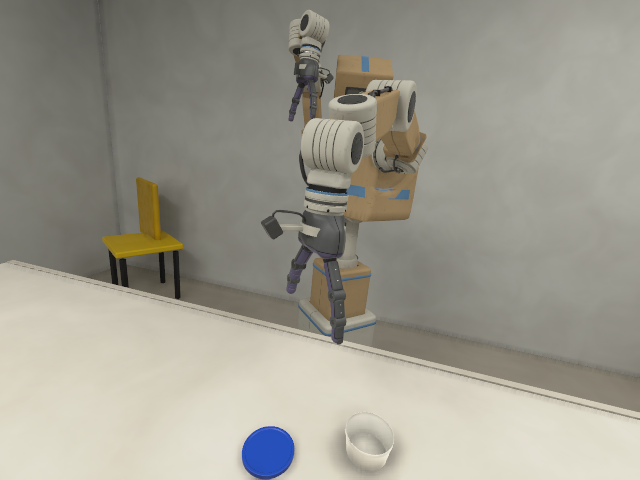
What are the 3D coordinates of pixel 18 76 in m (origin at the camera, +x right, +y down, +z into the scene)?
(-2.144, -1.163, 2.100)

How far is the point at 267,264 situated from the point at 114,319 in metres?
1.745

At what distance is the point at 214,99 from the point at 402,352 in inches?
98.33

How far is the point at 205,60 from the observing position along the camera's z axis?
2397 millimetres

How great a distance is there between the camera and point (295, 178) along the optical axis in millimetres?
2438

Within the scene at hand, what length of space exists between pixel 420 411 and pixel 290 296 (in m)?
2.068

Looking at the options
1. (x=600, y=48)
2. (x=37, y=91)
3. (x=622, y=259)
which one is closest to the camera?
(x=600, y=48)

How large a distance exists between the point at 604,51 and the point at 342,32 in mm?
1597

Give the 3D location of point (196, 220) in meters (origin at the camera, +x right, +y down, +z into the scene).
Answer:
(-1.171, -0.185, 2.799)

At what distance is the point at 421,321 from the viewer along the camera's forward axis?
245.0cm

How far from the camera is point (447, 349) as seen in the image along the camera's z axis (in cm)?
223.7

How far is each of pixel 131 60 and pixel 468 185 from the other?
2.983 m

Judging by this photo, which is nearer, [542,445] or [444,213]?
[542,445]

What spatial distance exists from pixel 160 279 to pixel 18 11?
2.183 m

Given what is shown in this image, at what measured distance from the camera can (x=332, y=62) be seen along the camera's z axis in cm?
214.9

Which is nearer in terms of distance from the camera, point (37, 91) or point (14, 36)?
point (14, 36)

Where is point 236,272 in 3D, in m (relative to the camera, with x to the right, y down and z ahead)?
(-0.798, 0.311, 2.823)

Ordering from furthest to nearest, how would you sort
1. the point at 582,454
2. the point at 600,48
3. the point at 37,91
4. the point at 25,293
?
the point at 37,91, the point at 600,48, the point at 25,293, the point at 582,454

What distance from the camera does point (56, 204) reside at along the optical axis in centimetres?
246.5

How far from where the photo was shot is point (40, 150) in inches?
90.41

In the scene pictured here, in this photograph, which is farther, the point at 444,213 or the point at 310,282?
the point at 310,282

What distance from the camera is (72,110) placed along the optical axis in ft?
8.095

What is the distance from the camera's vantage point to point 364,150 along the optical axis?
16.84 inches
